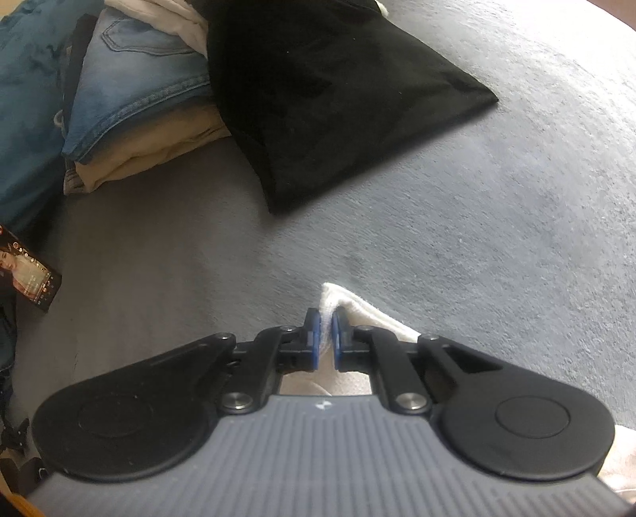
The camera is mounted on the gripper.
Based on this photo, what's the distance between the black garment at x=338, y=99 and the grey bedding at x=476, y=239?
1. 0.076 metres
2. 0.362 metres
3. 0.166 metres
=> 3.
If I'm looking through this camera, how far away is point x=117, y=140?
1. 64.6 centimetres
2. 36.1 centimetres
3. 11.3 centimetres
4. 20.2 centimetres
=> 4.
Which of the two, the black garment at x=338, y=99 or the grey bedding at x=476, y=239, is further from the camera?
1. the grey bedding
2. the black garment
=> 2.
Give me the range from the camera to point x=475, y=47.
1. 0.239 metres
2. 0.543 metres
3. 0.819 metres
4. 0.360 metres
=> 1.
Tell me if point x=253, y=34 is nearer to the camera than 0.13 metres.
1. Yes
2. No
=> 2.
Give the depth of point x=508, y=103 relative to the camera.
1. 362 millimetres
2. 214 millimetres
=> 2.
